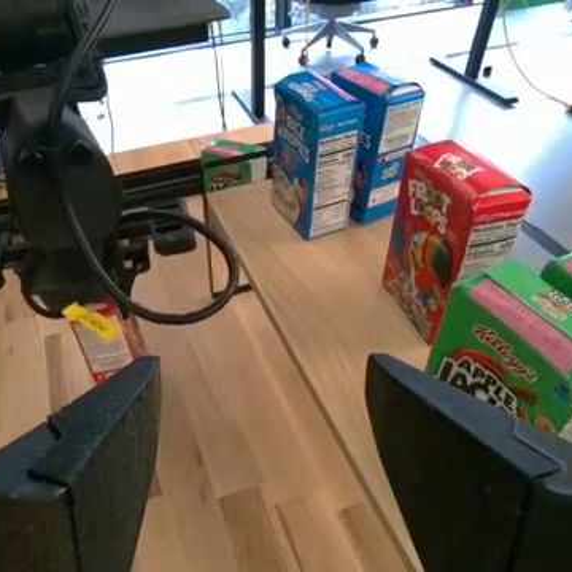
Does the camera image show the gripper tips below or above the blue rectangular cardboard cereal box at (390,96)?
The gripper tips appear below the blue rectangular cardboard cereal box at (390,96) in the camera image.

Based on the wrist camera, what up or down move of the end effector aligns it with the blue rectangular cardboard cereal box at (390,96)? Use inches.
Move 2.1 inches up.

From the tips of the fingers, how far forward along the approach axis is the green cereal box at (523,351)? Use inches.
Still 4.0 inches.

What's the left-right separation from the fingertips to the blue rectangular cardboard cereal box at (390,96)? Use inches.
Close to 4.7 inches right.

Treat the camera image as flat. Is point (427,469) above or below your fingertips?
Point (427,469) appears below the fingertips in the camera image.

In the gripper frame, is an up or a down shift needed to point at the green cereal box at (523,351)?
It's down.

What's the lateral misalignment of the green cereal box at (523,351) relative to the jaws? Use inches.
Just about 4.7 inches right.

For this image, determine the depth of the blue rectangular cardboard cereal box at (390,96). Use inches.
It's roughly 15.6 inches from the lens.

